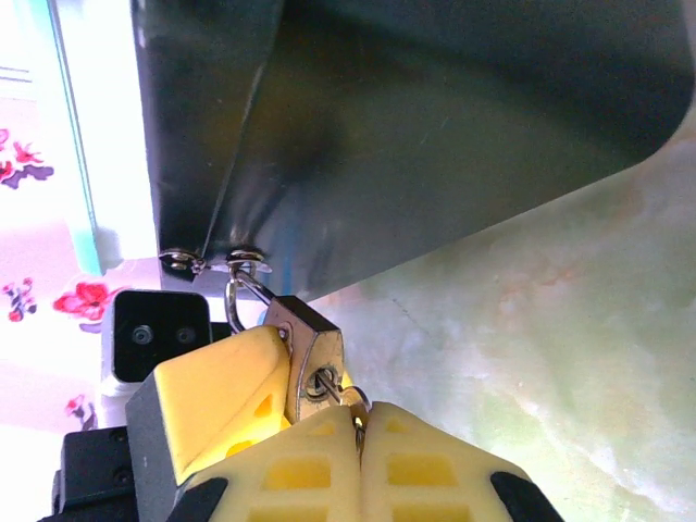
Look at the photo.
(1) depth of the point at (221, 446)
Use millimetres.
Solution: 100
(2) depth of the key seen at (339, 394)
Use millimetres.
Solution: 110
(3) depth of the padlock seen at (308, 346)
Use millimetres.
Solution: 102
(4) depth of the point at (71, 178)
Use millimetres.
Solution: 322
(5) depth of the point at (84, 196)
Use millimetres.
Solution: 337
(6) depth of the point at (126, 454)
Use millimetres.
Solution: 144
